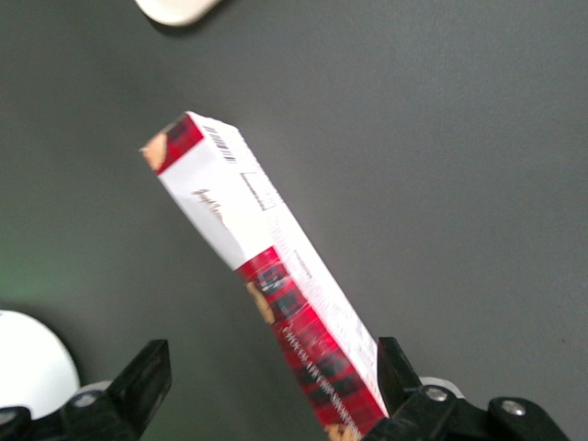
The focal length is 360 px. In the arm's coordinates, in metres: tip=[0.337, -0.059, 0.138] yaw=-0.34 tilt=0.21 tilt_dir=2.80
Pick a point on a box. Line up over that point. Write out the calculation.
Box: at (267, 286)
Going straight down, the gripper lands at: (288, 307)
Error right in the image ≈ -0.012 m
Error up in the image ≈ 0.012 m
Image right, in the arm's axes = (cos(yaw), sin(yaw)) = (cos(-0.34), sin(-0.34)) = (0.943, -0.333)
Image up, in the arm's axes = (-sin(yaw), cos(yaw)) = (0.333, 0.943)
Move = error right × image right + error up × image up = -0.012 × (0.943, -0.333) + 0.012 × (0.333, 0.943) = (-0.007, 0.015) m
Target = tip + move = (0.337, -0.059) + (-0.007, 0.015) = (0.330, -0.044) m
Length of the move = √((-0.007)² + 0.015²) = 0.017 m
Lined up before the move (within 0.02 m)? 0.017 < 0.02, so yes
